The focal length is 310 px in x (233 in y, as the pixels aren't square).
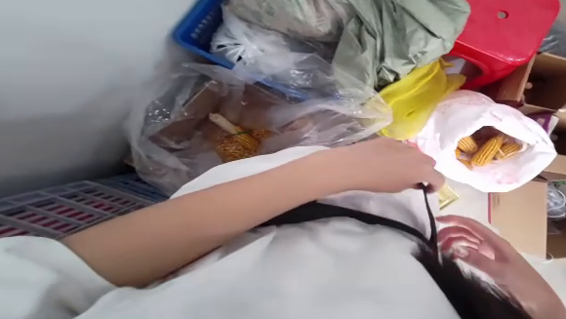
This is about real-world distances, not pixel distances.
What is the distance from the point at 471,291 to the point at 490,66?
878 mm

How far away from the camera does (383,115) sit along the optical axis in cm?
79.9

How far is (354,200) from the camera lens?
0.312 meters

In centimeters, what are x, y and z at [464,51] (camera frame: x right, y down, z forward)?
(47.6, -39.0, 69.9)

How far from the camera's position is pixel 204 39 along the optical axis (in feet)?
3.153

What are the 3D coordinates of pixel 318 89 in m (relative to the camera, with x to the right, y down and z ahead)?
(0.087, -0.237, 0.777)

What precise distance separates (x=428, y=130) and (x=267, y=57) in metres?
0.514

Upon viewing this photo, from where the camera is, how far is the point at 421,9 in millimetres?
546

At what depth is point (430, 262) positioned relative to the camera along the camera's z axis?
23.4 centimetres

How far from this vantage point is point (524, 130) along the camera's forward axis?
689 millimetres

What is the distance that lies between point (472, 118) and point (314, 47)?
0.516 meters

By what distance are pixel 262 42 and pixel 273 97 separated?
195mm

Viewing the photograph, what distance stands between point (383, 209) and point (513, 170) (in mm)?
733

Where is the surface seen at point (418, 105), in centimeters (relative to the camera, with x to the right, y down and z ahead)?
(37.9, -20.7, 80.7)

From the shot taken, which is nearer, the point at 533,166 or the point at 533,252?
the point at 533,166

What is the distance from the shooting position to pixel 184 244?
0.772 feet

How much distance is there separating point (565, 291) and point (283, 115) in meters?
1.854

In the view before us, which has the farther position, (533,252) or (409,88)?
(533,252)

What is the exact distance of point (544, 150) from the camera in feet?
2.391

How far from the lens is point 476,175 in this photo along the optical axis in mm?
750
